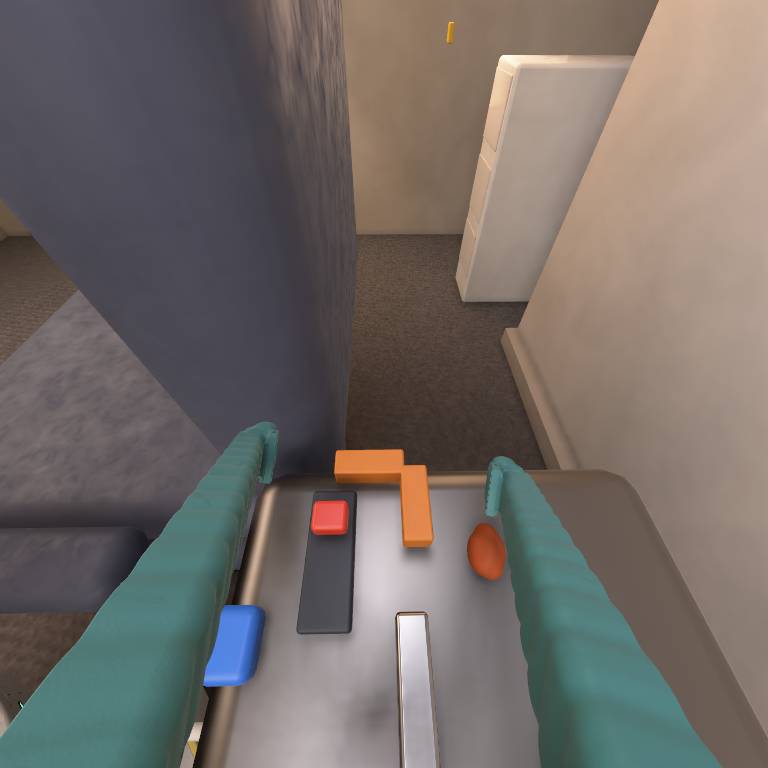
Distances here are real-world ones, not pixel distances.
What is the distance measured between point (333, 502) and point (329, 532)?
0.093 feet

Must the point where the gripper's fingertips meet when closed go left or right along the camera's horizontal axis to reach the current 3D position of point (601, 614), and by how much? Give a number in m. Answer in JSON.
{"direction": "right", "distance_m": 0.063}

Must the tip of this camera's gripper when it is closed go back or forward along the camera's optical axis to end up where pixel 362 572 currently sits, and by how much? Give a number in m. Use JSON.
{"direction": "forward", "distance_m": 0.037}

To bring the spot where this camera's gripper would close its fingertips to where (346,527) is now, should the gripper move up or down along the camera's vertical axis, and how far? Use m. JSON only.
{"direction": "down", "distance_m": 0.070}

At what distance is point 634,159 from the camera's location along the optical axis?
111.3cm

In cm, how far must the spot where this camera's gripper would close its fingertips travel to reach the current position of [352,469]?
7.3

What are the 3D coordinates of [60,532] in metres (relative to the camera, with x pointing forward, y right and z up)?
(0.511, -0.525, -0.241)

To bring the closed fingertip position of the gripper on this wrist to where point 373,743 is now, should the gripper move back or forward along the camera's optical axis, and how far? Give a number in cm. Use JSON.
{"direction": "back", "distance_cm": 3.9}

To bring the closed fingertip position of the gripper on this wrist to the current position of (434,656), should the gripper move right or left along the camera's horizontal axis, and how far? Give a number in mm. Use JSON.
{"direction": "right", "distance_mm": 48}

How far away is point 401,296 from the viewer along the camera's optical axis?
2.477 metres

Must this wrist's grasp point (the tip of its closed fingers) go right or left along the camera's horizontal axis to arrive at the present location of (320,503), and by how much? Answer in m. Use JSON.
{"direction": "left", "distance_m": 0.064}

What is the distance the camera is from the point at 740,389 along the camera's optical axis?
2.602 ft

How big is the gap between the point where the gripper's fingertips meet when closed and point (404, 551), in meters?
0.121

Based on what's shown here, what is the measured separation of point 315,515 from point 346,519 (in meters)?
0.032

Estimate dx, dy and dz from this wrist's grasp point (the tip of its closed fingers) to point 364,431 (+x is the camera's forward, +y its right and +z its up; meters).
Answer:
(1.409, -0.103, -0.182)

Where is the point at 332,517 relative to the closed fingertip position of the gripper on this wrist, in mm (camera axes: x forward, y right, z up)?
(25, -50, -60)

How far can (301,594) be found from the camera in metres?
0.299

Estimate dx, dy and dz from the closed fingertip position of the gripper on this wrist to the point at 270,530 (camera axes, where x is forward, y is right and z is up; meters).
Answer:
(0.063, -0.127, -0.091)

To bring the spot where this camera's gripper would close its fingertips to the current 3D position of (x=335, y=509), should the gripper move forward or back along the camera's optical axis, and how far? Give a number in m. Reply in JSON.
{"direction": "forward", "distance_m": 0.030}

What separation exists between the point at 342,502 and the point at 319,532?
0.036 meters
